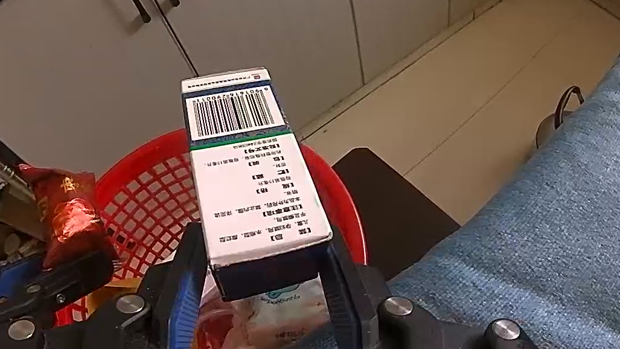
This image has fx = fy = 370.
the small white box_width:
1.4 inches
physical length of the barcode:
1.2 inches
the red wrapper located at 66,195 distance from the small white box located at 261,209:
4.7 inches
